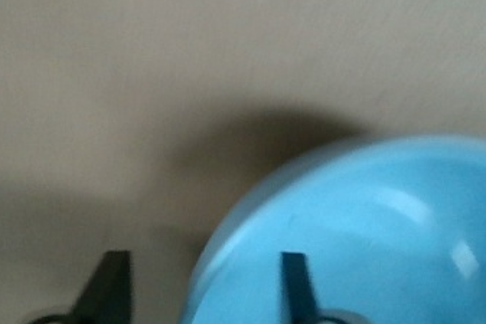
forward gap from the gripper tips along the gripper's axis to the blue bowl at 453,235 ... 0.026 m
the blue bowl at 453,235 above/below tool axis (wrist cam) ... up: 0.012 m
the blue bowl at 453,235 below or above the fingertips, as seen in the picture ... above
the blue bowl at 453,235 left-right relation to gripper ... right
